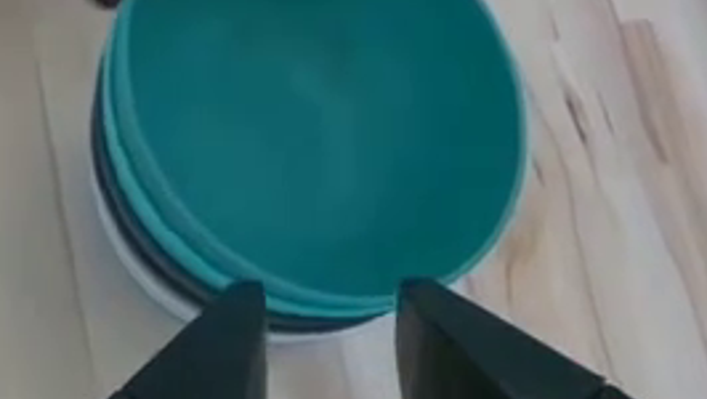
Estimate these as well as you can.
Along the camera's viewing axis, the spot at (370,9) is 33.3cm out.
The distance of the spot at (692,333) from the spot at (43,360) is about 35.6cm.
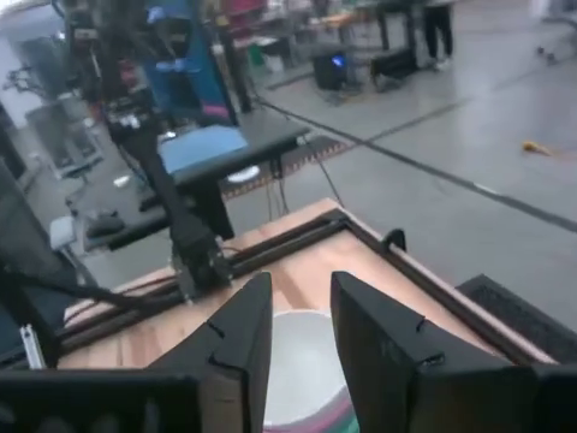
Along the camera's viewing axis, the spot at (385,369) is 7.1cm out.
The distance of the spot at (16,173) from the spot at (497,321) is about 188.0cm.
